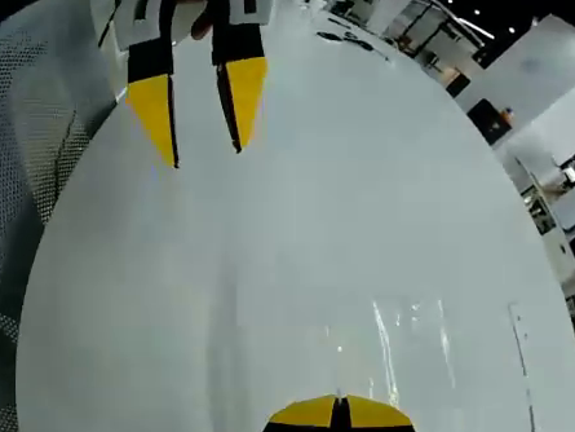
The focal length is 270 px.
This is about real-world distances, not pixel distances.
From the spot at pixel 284,316 to the spot at pixel 237,371 it is 0.052 m.
The spot at pixel 301,132 appears at a camera distance of 0.319 m.
The depth of the spot at pixel 244,139 is 0.139 m.
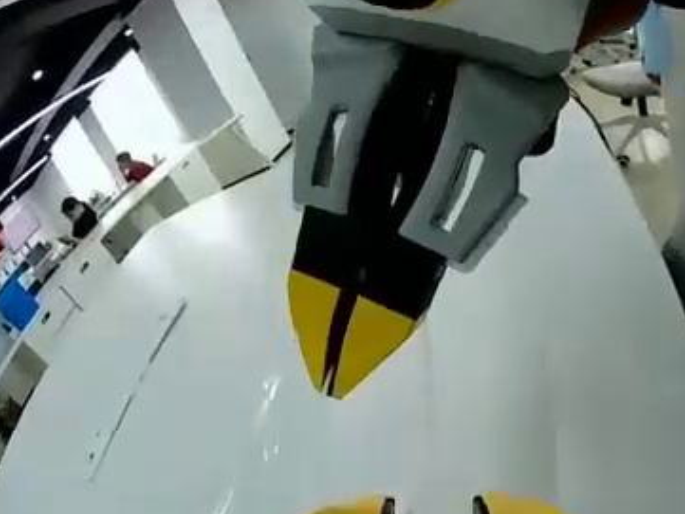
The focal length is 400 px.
From the spot at pixel 243,363 to the spot at pixel 357,0 it is 0.350 m.
The spot at pixel 137,420 appears at a camera distance of 0.404 m.
The depth of the spot at pixel 243,363 is 0.380 m.
